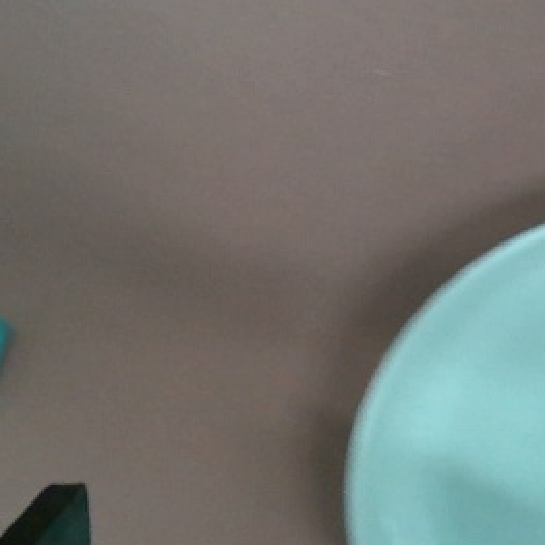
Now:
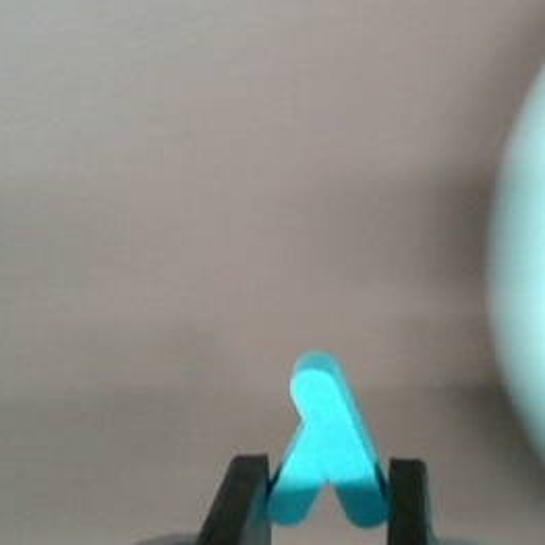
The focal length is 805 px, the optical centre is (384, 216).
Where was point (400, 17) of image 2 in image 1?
[384, 163]
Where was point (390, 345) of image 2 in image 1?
[271, 398]
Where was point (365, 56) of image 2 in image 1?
[345, 180]
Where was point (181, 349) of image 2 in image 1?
[114, 330]
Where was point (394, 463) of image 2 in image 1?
on the gripper
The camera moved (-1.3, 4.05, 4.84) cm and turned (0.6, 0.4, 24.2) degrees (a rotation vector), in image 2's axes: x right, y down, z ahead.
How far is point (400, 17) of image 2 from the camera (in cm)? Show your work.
Same point in image 1: (384, 163)
Lens distortion: small
With the camera's turn undone = (384, 163) rotated by (-0.6, -0.4, -24.2) degrees = (359, 177)
Disparity in y = 177 - 17 = 160 px
Pixels from centre = 177 - 216 = -39 px
Depth = (focal length × move down - pixels from centre × move ahead) / disparity = (805 × 4.05 - (-39) × 4.84) / 160 = (3260.25 - (-188.76)) / 160 = 3449.01 / 160 = 21.6 cm
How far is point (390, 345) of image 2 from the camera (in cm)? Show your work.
Same point in image 1: (271, 398)
Lens distortion: small
With the camera's turn undone = (271, 398) rotated by (-0.6, -0.4, -24.2) degrees = (352, 438)
Disparity in y = 438 - 345 = 93 px
Pixels from centre = 438 - 216 = 222 px
Depth = (focal length × move down - pixels from centre × move ahead) / disparity = (805 × 4.05 - 222 × 4.84) / 93 = (3260.25 - 1074.48) / 93 = 2185.77 / 93 = 23.5 cm
